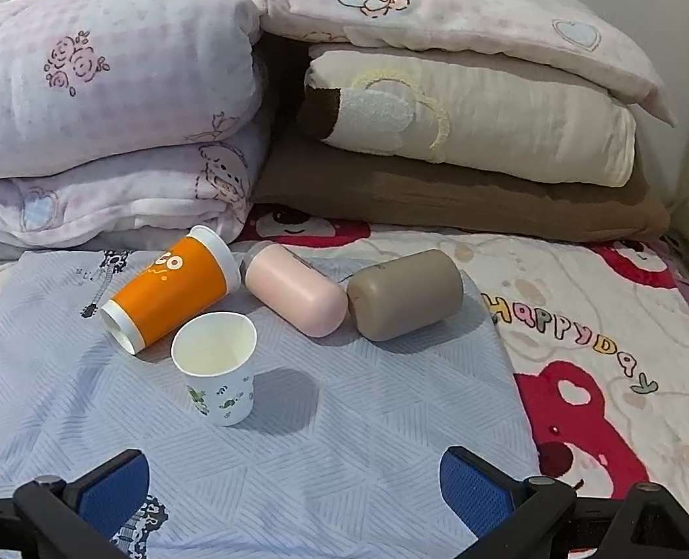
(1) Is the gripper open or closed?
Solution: The gripper is open.
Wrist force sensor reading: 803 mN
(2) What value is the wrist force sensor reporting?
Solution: The wrist force sensor is reporting 803 mN.
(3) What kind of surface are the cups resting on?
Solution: They are resting on a pale blue patterned cloth spread over a bed.
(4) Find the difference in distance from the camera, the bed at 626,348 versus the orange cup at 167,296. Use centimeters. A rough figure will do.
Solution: 11 centimetres farther.
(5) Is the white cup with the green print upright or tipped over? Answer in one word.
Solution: Upright
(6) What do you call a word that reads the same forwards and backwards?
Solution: A palindrome
